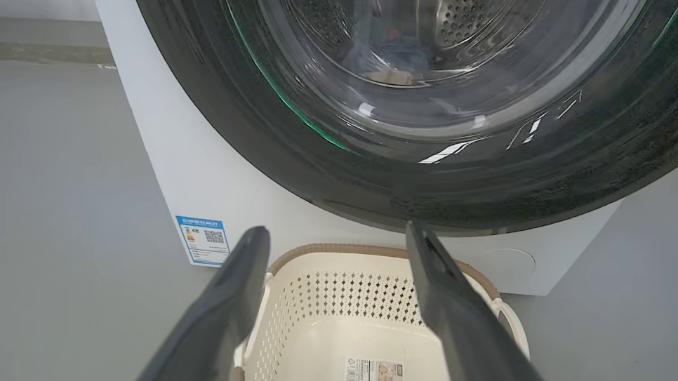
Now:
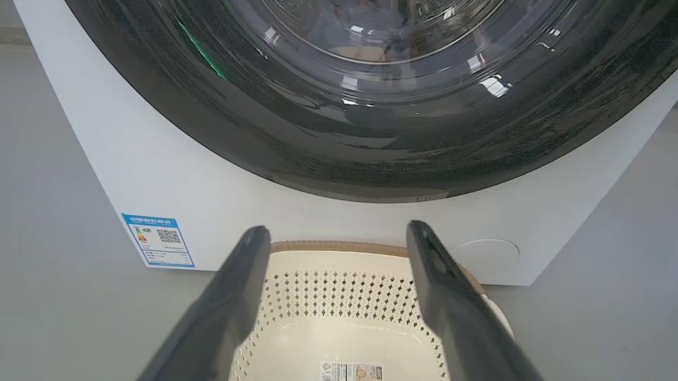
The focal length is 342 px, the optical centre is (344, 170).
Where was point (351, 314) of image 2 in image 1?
[375, 315]
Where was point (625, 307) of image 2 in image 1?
[642, 322]
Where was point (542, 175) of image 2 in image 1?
hidden
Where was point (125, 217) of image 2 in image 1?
[178, 219]
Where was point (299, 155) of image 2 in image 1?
[335, 165]
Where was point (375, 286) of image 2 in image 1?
[398, 289]
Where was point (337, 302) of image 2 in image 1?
[362, 303]
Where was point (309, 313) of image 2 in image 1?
[336, 312]
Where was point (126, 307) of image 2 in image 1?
[172, 300]
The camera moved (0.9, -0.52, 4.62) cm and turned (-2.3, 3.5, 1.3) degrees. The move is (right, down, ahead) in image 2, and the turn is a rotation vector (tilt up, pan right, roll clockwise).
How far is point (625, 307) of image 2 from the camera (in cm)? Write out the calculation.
Same point in image 1: (642, 322)
Lens distortion: too large to triangulate
Estimated depth ≈ 52.6 cm
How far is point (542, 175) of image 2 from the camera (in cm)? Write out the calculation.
Same point in image 1: hidden, so can't triangulate
Estimated depth ≈ 36.6 cm
